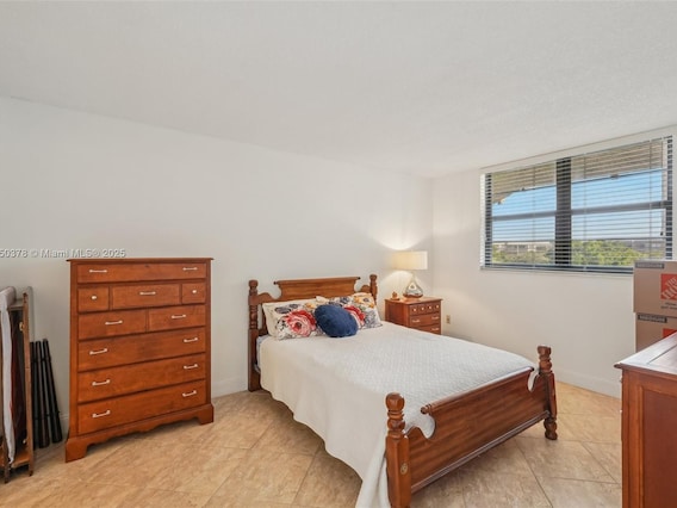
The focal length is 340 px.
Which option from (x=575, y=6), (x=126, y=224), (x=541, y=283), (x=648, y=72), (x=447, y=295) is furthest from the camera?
(x=447, y=295)

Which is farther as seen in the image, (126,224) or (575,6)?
(126,224)

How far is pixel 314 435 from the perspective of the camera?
2493mm

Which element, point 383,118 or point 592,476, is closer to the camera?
point 592,476

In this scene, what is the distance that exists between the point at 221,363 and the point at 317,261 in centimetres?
140

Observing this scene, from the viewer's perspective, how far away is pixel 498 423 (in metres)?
2.07

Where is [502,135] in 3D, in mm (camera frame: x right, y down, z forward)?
(1505, -1085, 3035)

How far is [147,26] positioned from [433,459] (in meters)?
2.58

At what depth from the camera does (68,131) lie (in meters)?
2.65

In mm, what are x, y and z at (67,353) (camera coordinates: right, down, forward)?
(-2030, 748, 2647)

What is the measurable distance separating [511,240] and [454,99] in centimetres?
227

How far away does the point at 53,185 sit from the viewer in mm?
2603

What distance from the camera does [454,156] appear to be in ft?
12.2

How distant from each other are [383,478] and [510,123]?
108 inches

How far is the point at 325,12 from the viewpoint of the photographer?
1530 mm

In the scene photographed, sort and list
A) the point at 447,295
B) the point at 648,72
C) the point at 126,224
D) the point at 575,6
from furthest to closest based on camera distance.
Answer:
1. the point at 447,295
2. the point at 126,224
3. the point at 648,72
4. the point at 575,6

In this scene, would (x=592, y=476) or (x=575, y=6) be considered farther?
(x=592, y=476)

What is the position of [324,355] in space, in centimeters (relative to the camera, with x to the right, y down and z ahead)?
(-9, 74, 248)

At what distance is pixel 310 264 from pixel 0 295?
237cm

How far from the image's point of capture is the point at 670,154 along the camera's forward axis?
110 inches

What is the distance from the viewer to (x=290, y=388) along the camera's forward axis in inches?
102

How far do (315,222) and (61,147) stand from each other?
2.19m

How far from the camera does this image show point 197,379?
2668 mm
